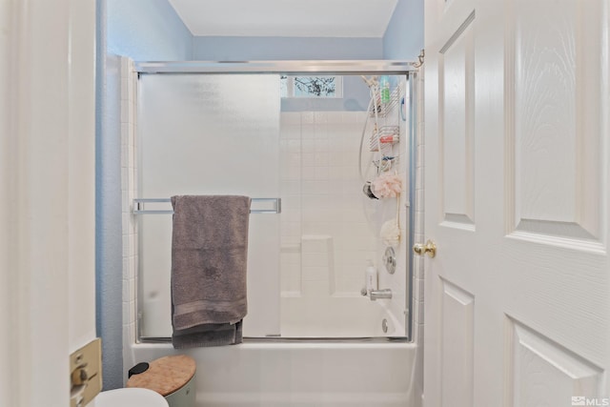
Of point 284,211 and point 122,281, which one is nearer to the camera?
point 122,281

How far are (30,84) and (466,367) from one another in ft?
3.15

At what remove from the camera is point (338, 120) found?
2.40m

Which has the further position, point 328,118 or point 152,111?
point 328,118

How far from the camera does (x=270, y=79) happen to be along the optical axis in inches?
61.7

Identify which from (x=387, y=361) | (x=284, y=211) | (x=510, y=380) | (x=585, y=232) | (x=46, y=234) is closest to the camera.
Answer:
(x=46, y=234)

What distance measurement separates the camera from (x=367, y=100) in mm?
2299

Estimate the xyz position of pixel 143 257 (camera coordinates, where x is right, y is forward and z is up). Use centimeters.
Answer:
(-79, 155, -26)

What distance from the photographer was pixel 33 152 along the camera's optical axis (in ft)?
0.86

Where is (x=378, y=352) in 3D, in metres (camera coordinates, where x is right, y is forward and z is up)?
(0.34, 1.47, -0.68)

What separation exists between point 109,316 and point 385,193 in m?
1.42

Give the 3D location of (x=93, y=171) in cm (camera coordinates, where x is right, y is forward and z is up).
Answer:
(-23, 35, 4)

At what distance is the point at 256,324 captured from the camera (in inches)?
62.2

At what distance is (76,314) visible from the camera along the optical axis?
0.31 m

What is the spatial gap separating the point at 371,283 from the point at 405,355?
0.62 meters

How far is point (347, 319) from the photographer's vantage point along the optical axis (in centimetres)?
226

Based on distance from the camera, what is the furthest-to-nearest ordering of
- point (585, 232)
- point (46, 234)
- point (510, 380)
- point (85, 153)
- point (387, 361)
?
point (387, 361)
point (510, 380)
point (585, 232)
point (85, 153)
point (46, 234)

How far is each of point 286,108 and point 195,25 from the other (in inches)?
35.5

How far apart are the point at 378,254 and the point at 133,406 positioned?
160 cm

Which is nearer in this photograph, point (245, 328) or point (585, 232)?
point (585, 232)

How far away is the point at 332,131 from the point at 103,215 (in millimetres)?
1620

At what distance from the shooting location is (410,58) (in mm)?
1777

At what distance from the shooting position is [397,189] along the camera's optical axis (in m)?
1.65
